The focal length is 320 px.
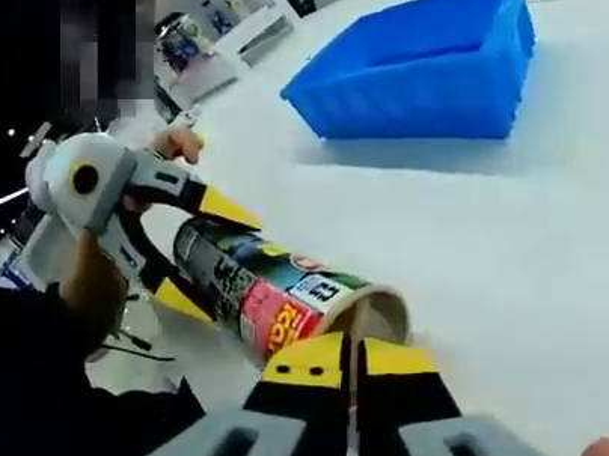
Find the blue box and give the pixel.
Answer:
(433,60)

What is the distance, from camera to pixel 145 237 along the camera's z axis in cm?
24.0

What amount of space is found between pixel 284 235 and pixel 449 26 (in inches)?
11.18

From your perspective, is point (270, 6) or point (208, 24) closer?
point (270, 6)

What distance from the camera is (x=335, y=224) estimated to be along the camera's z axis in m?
0.256

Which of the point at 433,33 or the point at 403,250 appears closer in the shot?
the point at 403,250

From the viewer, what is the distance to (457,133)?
214mm

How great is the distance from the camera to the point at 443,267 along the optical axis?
17.1 centimetres

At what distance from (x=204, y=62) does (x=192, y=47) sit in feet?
0.426

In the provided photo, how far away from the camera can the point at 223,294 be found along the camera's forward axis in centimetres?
17.5

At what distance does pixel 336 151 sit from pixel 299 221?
0.088 meters

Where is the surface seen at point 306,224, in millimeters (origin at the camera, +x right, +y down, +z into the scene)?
(2, -3, 281)

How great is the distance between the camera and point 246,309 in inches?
6.06

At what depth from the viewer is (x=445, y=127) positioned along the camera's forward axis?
215mm

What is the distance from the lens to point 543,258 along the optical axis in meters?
0.131

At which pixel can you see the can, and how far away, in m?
(284, 298), 0.139 m

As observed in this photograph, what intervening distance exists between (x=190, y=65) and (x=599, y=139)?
4.573 ft

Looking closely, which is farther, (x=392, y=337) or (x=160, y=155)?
(x=160, y=155)

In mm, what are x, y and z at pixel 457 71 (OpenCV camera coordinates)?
(92, -95, 160)
